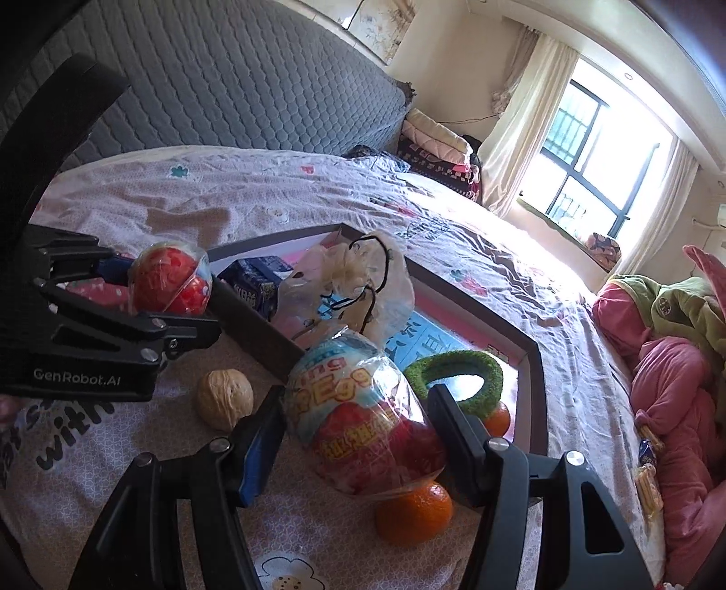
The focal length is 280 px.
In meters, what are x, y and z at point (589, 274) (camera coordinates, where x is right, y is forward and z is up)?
(2.360, 2.134, 0.451)

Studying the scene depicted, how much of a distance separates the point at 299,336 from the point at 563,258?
2.987m

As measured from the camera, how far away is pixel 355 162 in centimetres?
83.2

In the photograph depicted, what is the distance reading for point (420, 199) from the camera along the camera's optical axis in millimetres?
762

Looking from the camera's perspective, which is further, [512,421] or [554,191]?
[554,191]

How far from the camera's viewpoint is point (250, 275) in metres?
0.195

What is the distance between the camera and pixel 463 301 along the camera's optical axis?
0.324 meters

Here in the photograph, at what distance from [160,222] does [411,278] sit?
328 mm

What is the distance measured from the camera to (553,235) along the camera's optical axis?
2201 millimetres

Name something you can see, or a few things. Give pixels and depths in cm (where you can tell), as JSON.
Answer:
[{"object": "box", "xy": [536, 363], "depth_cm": 26.6}, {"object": "red-and-white egg", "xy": [170, 284], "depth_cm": 11.0}, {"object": "green ring", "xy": [458, 377]}, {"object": "orange", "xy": [415, 513], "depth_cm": 10.4}, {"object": "blue egg", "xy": [363, 413], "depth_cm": 8.7}, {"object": "walnut", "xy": [225, 400], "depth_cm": 12.3}]

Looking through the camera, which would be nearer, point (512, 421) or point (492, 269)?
point (512, 421)

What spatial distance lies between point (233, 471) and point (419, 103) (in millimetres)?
2791

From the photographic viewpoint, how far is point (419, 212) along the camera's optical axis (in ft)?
2.127

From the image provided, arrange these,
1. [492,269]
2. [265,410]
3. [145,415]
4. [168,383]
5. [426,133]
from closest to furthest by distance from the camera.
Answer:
1. [265,410]
2. [145,415]
3. [168,383]
4. [492,269]
5. [426,133]

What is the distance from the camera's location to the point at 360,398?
8.9 centimetres

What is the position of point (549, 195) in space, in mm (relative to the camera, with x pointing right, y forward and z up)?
(2256, 2523, 1461)

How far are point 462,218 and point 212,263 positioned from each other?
0.781 meters

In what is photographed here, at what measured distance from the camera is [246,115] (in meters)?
0.623
